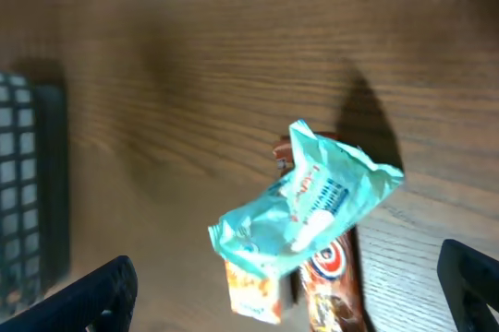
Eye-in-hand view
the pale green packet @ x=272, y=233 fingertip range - 9.9 cm
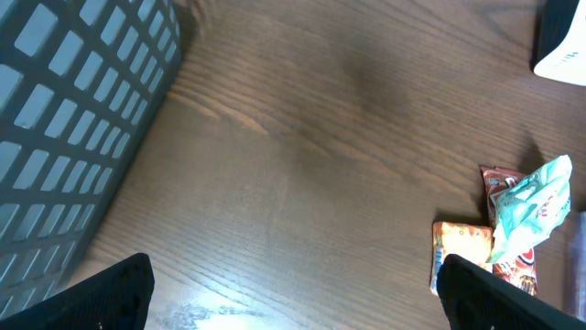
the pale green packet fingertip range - 30.3 cm
